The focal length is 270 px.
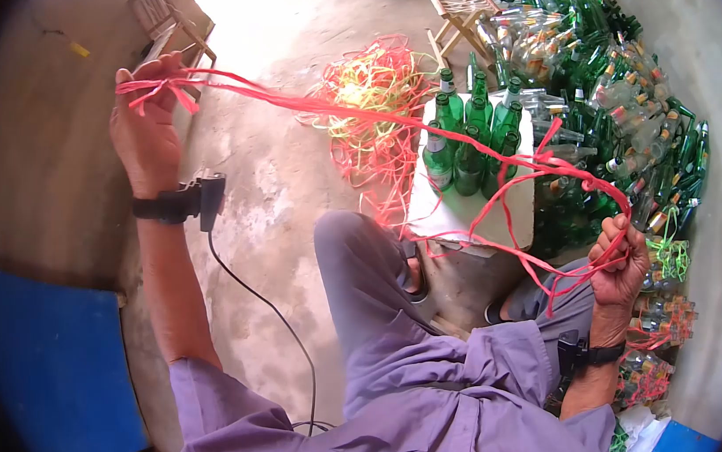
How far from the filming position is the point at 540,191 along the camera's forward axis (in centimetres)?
66.7

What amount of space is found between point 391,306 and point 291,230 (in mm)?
646

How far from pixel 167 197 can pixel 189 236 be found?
1.152 meters

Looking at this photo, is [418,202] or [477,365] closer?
[477,365]

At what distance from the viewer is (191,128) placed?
1302 millimetres

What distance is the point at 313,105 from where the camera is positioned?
18.6 cm

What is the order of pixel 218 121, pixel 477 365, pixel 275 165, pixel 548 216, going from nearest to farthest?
1. pixel 477 365
2. pixel 548 216
3. pixel 275 165
4. pixel 218 121

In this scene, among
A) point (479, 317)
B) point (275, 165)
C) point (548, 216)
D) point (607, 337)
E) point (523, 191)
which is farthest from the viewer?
point (275, 165)

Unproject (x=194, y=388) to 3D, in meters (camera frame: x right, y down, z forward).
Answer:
(-0.186, 0.180, 0.219)

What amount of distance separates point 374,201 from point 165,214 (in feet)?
2.493

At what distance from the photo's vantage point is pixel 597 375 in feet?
0.721

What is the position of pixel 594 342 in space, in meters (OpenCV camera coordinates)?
(0.314, 0.163, 0.240)

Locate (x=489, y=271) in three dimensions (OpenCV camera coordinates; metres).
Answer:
(0.407, 0.149, 0.789)

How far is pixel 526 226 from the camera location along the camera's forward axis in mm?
600

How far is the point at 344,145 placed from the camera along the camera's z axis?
101.3 cm

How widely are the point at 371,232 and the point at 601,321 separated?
0.398 metres

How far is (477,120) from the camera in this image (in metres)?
0.507

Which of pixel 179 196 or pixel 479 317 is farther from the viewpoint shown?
pixel 479 317

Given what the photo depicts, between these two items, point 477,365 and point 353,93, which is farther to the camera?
point 353,93

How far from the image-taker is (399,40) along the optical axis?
1.031 m

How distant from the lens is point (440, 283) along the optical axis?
32.60 inches

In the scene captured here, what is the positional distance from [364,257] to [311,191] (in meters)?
0.639

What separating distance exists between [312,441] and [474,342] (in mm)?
306
